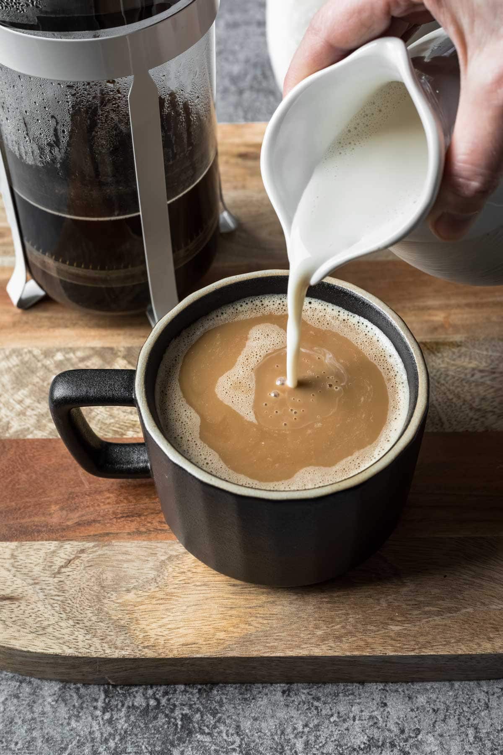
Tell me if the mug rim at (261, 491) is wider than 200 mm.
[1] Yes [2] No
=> 2
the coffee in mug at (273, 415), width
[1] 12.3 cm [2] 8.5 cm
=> 2
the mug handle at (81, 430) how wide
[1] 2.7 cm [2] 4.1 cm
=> 1
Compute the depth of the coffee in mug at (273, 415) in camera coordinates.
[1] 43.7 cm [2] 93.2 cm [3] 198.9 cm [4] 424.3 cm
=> 1
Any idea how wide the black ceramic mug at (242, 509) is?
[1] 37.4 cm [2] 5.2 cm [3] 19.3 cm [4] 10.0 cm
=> 4
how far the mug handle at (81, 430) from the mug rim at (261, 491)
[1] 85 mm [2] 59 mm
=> 1
